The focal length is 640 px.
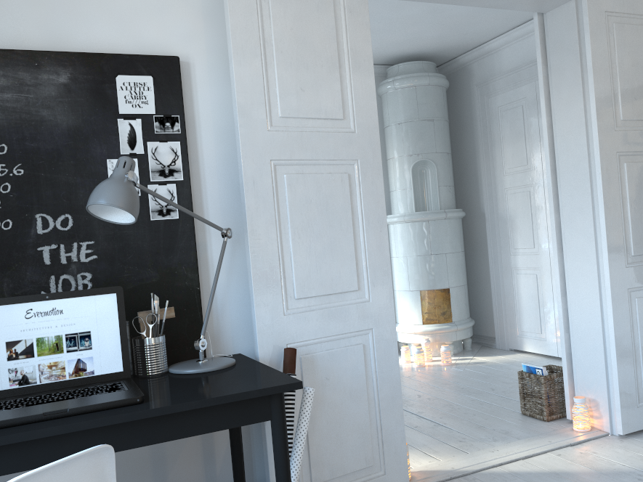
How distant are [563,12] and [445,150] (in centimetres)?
255

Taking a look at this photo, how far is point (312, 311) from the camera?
257 centimetres

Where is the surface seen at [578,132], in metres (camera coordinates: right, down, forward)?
(1.38, -0.58, 3.41)

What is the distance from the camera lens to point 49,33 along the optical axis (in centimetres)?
236

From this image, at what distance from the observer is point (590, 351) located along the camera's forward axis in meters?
3.45

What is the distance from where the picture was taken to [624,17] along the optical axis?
3390mm

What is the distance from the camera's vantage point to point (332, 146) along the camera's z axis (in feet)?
8.72

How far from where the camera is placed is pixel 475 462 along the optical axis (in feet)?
10.2

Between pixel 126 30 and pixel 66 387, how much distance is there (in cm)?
133

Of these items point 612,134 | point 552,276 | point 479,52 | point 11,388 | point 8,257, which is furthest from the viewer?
point 479,52

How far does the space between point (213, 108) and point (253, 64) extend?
248 millimetres

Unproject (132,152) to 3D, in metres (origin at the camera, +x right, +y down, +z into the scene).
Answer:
(-0.70, -0.33, 2.40)

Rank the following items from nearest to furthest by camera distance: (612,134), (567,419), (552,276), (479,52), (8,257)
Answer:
1. (8,257)
2. (612,134)
3. (567,419)
4. (552,276)
5. (479,52)

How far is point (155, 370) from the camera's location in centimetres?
215

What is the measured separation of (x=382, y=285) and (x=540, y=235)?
3.08 meters

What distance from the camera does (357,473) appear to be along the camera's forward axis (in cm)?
266

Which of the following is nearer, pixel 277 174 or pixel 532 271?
pixel 277 174

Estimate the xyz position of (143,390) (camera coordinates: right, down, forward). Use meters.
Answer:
(-0.53, 0.45, 1.93)

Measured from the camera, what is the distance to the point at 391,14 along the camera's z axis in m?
4.86

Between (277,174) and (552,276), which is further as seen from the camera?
(552,276)

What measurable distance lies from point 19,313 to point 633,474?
2.59 m

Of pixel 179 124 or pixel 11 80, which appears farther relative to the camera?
pixel 179 124

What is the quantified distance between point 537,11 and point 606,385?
6.77ft
